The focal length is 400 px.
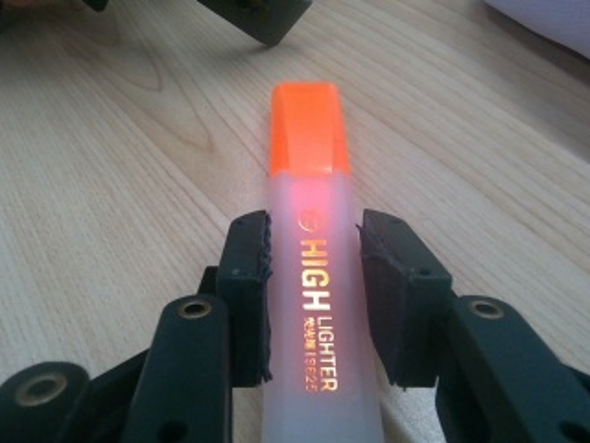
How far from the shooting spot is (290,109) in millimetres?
120

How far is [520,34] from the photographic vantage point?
172 mm

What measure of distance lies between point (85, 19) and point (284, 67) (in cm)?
10.1

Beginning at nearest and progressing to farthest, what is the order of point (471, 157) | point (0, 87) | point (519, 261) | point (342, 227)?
point (342, 227), point (519, 261), point (471, 157), point (0, 87)

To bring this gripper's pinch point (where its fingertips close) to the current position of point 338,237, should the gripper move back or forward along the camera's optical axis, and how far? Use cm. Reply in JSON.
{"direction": "back", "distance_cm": 2.0}

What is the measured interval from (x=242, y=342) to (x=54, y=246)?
0.259 feet

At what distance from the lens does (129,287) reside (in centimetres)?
11.1

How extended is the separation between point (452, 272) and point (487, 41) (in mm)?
111

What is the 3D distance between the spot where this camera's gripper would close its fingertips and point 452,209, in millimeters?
46

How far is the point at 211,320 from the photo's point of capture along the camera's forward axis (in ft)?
0.216

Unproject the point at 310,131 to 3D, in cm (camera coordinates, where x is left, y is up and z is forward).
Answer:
(-0.4, 2.5, 11.4)

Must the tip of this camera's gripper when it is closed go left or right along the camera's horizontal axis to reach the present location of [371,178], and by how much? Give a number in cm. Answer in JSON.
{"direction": "right", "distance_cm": 2.0}

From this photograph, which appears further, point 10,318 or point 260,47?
point 260,47

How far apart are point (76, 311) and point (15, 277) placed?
2.3 centimetres

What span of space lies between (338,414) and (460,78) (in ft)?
0.444

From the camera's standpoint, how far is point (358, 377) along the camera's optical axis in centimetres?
7.7

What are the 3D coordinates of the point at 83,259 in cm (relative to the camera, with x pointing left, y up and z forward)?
(6.3, -1.1, 11.6)

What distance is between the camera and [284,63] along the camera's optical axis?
163 mm

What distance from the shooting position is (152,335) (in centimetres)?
10.4

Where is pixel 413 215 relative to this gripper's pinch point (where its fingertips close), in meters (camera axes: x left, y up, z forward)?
(-0.031, 0.008, 0.011)

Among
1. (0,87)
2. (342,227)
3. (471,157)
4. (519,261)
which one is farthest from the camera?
(0,87)

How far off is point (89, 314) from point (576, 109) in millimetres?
176

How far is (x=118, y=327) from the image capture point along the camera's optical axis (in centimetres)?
10.5

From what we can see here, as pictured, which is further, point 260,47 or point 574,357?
point 260,47

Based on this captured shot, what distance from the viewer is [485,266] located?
115 mm

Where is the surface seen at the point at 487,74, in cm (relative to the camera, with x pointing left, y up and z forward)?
(-7.5, 5.7, 15.8)
